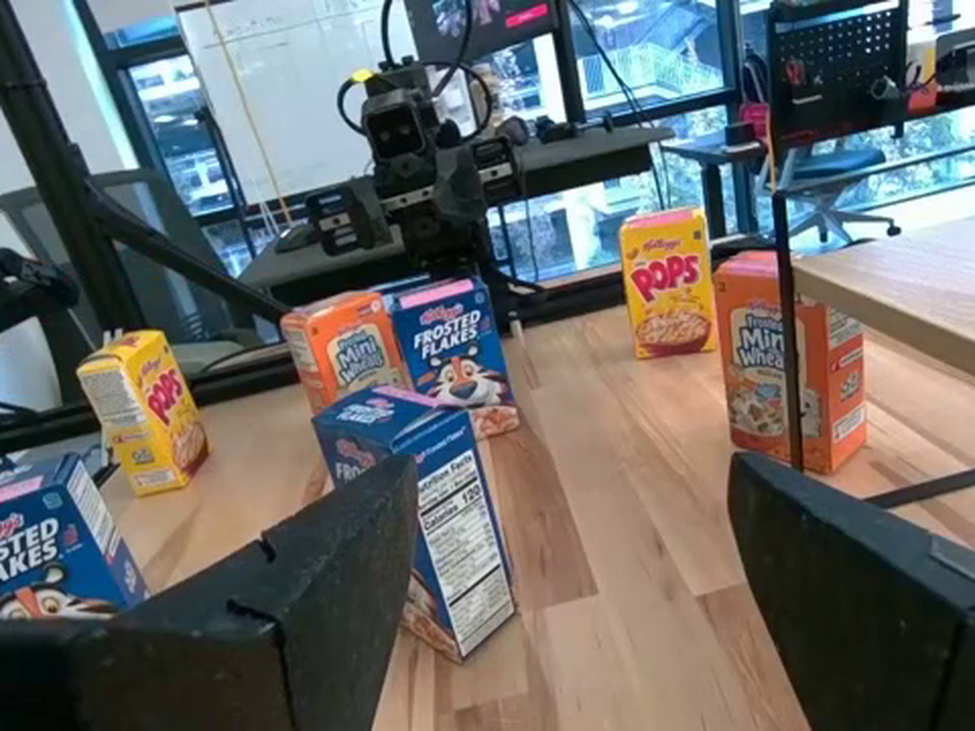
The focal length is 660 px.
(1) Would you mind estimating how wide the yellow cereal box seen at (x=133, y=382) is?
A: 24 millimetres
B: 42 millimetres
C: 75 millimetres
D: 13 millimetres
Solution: C
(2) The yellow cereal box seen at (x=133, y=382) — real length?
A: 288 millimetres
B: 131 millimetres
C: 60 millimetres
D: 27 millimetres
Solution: B
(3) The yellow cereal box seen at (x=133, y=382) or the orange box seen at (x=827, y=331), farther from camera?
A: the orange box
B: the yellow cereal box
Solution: B
